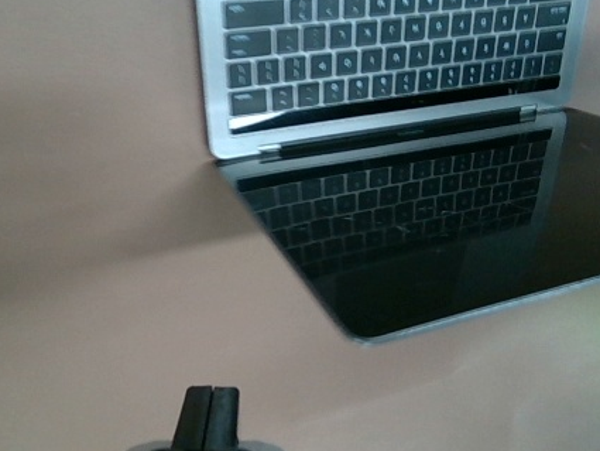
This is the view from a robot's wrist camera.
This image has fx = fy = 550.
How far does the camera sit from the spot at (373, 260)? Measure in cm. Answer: 24.7 cm
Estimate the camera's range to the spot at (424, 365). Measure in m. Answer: 0.544 m
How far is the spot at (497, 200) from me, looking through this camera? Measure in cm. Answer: 30.4 cm
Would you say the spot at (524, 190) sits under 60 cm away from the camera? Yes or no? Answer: yes
